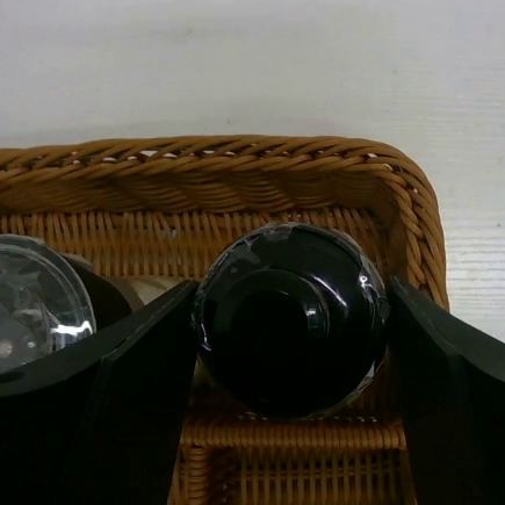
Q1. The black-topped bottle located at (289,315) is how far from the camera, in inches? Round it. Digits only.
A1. 5

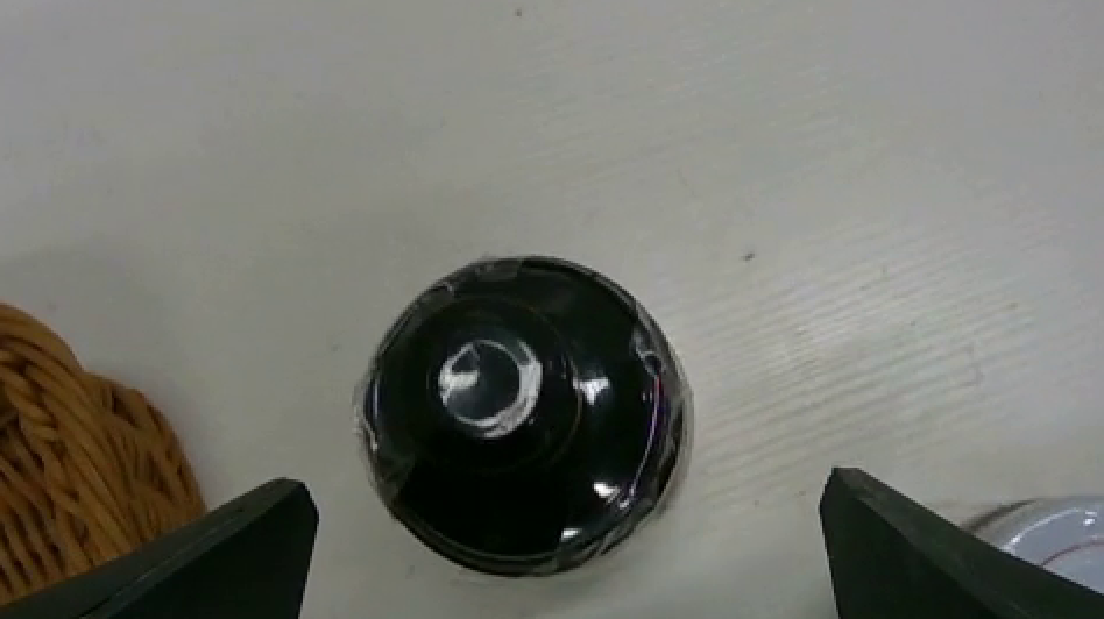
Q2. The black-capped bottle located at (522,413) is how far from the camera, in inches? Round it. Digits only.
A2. 5

